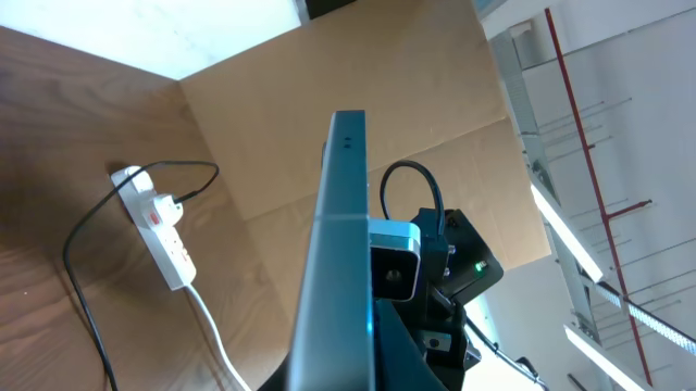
How far off is the point at (20, 121) from whoever took this picture? In inches, please.
16.2 inches
How far off is the point at (114, 117) from whoever took this picture? In inches, please.
23.3 inches
How far off is the point at (321, 96) from whoever took this picture? In inches, please.
35.8 inches
How far off is the phone at (343, 250) from whoever took this picture? In inches, please.
2.9 inches
How far off is the point at (527, 40) from whoever took this picture? In inches, please.
120.5 inches
How far off is the point at (266, 276) from whoever took this picture? In inches, please.
39.9 inches
What's the distance to the point at (562, 293) from the camera position? In inches, please.
144.5 inches
What's the range from the camera to the point at (557, 251)? In inches, please.
139.8 inches
